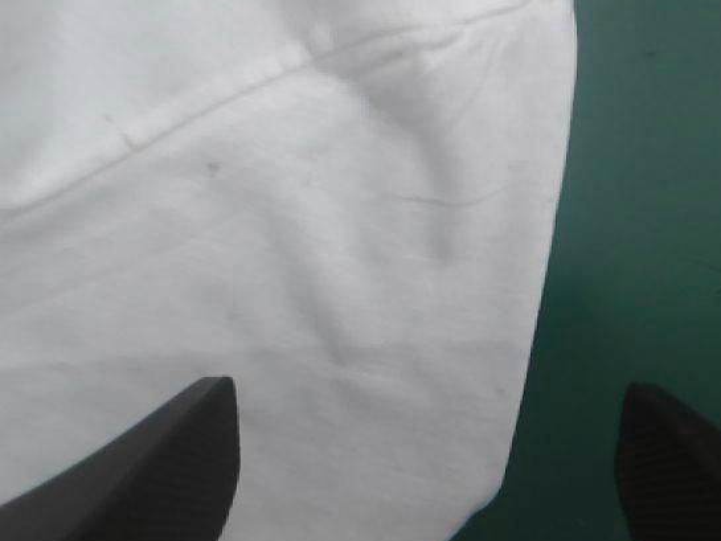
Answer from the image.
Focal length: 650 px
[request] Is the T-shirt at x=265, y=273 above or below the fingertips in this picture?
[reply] Above.
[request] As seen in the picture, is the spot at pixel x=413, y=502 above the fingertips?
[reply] No.
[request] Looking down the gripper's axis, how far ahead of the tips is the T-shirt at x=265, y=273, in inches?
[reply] 2.1 in.
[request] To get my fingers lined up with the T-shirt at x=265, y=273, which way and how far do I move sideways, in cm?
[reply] Left: 4.2 cm.
